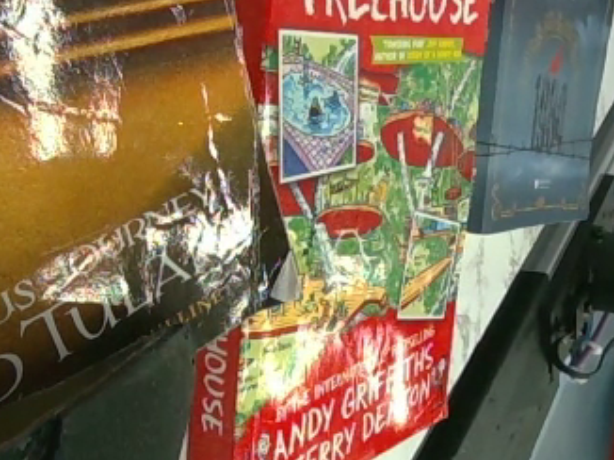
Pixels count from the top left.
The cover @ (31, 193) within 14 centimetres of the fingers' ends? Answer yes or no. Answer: Yes.
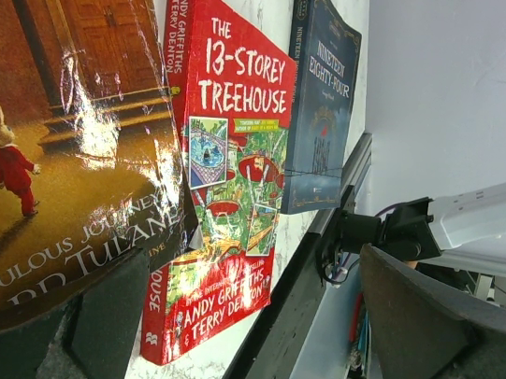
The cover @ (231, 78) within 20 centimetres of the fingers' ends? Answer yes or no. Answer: Yes.
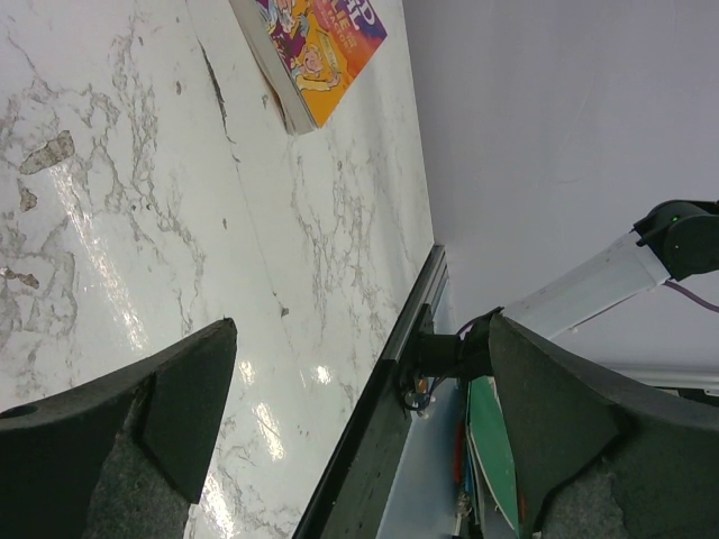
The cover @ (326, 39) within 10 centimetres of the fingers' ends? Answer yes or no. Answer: No.
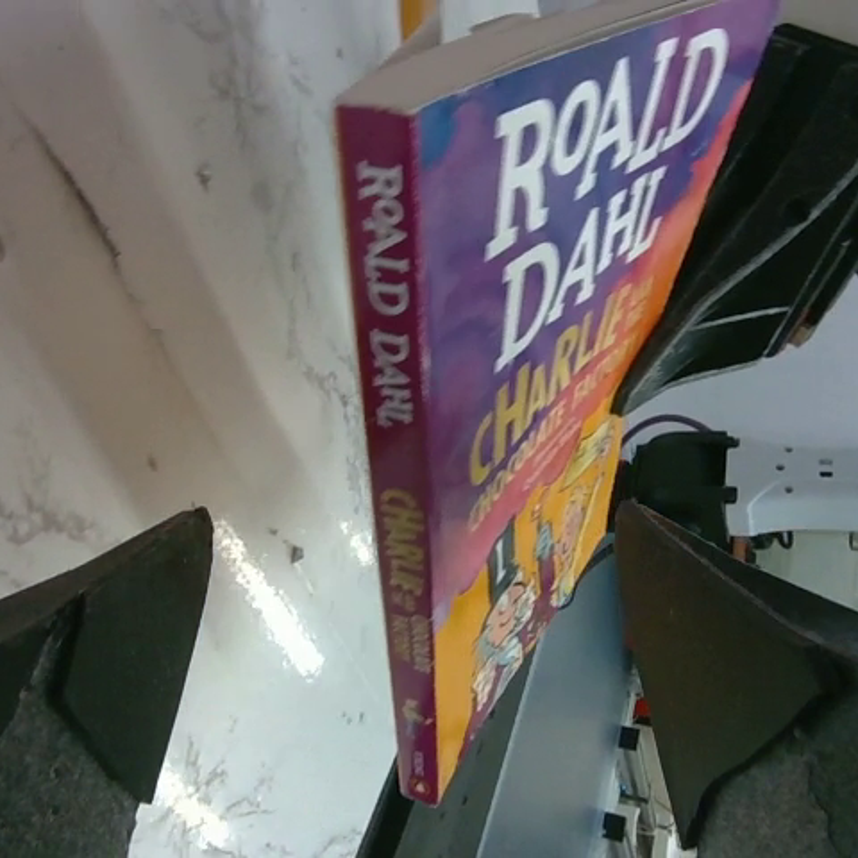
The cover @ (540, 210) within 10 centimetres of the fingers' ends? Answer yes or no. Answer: Yes.
